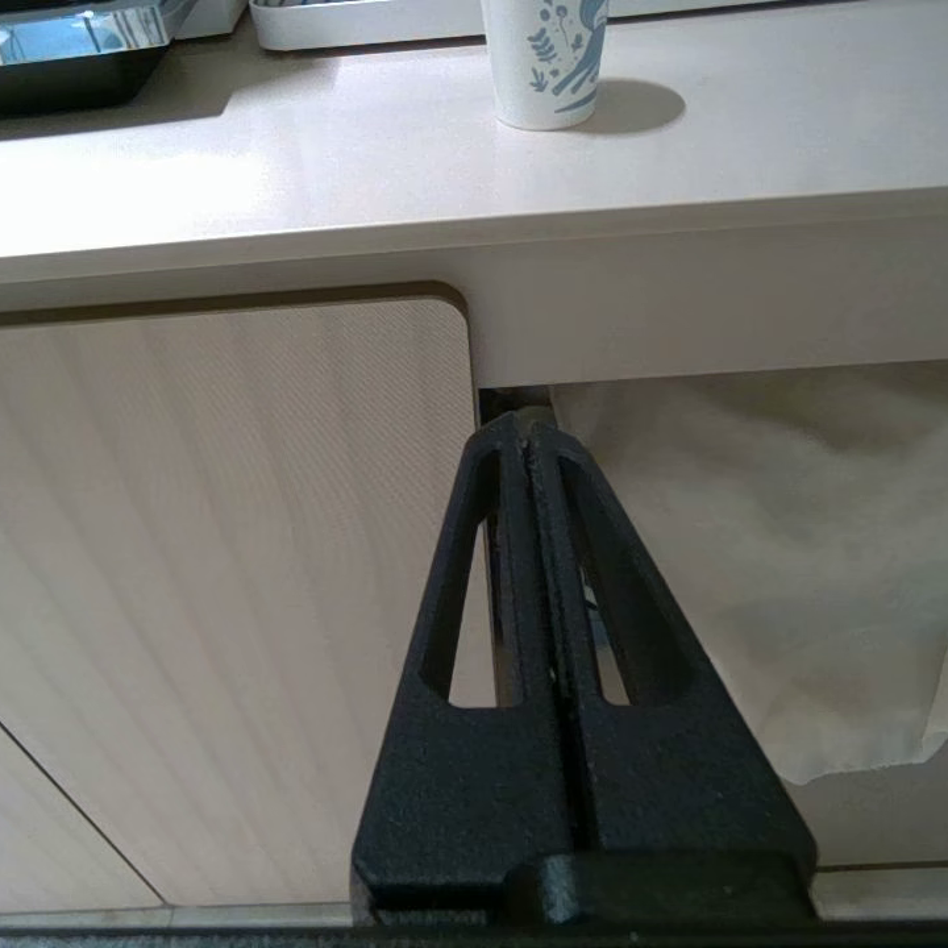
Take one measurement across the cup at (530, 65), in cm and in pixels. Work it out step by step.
Real size: about 5.4 cm
Endpoints: (491, 65), (599, 65)
Size in pixels = 599 - 491 = 108 px
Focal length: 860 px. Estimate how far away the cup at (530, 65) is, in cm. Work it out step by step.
Depth = focal length * real size / size in pixels = 860 * 5.4 / 108 = 43.0 cm
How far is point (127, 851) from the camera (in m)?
0.88
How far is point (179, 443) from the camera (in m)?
0.47
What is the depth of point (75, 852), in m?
0.89
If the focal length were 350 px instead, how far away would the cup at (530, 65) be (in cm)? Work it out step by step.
Depth = focal length * real size / size in pixels = 350 * 5.4 / 108 = 17.5 cm
